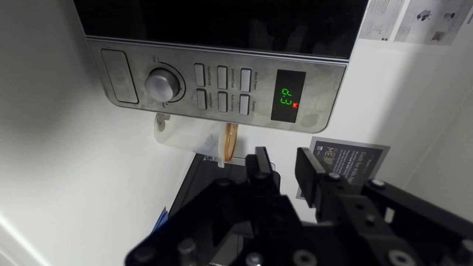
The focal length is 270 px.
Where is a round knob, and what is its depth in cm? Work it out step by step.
Position in the image: (161, 85)
Endpoints: (148, 76), (176, 95)
Size in the image = sqrt((176 - 148)^2 + (95 - 76)^2) = 34 px
Actual size: about 3.0 cm
Depth = focal length * actual size / size in the image = 270 * 3.0 / 34 = 23.8 cm
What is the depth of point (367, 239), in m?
0.085
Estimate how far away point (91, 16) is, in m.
0.231
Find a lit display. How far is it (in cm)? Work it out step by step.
Position in the image: (288, 83)
Endpoints: (274, 94), (301, 97)
Size in the image = sqrt((301 - 274)^2 + (97 - 94)^2) = 27 px
Actual size: about 2.4 cm
Depth = focal length * actual size / size in the image = 270 * 2.4 / 27 = 24.0 cm
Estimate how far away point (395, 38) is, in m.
0.630
